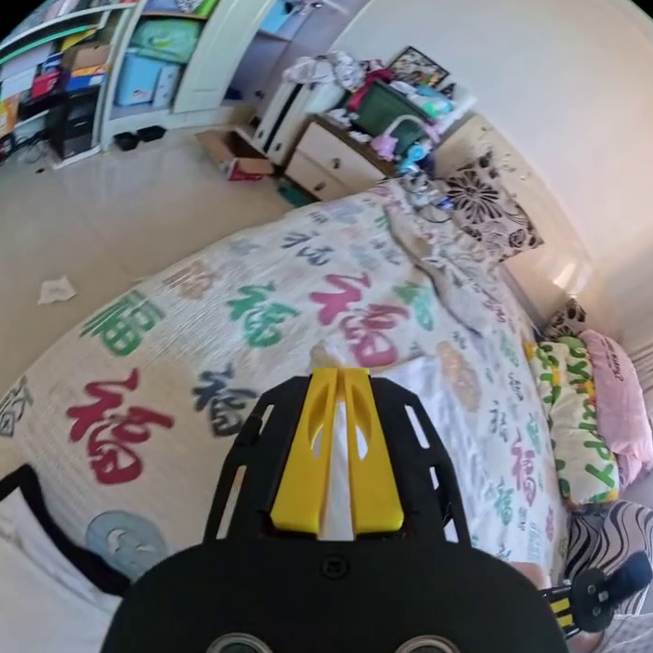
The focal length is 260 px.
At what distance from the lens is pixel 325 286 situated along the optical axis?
478mm

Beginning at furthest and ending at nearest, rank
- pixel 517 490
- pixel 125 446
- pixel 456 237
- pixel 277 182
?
1. pixel 277 182
2. pixel 456 237
3. pixel 517 490
4. pixel 125 446

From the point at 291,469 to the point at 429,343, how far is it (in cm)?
55.9

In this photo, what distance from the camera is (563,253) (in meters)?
1.21

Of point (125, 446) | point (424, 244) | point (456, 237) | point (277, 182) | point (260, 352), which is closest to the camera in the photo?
point (125, 446)

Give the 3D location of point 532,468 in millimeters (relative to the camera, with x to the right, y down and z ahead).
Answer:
(640, 419, 562)

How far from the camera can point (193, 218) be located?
1.00 m

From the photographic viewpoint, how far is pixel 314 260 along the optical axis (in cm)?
50.7

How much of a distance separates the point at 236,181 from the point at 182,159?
1.181ft

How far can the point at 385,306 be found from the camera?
546mm

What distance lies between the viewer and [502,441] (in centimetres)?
53.4

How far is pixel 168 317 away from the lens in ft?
1.00

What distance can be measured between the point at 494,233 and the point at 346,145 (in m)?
0.86

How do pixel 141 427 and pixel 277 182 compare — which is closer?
pixel 141 427

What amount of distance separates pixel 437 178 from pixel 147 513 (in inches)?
62.30

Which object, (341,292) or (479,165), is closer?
(341,292)

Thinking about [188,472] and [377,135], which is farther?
[377,135]

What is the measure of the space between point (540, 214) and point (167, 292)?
1.85 meters

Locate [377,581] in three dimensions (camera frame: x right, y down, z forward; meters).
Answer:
(0.010, 0.051, 0.035)

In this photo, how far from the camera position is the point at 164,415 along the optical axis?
24.3 cm

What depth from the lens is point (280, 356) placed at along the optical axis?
1.173 ft

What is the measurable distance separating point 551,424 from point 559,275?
3.461ft

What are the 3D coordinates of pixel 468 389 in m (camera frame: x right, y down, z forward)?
(0.346, 0.146, 0.560)
